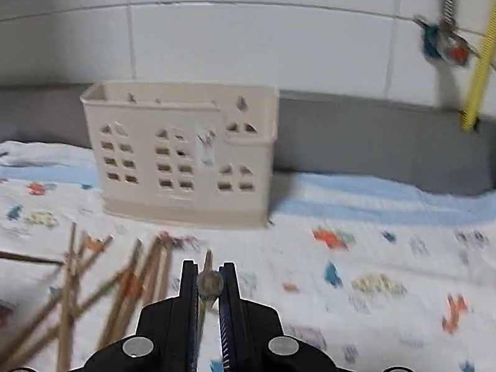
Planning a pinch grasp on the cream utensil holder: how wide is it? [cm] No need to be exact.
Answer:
~19 cm
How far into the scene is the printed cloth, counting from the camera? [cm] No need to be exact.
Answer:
~32 cm
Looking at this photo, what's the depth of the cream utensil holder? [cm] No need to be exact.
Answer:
~38 cm
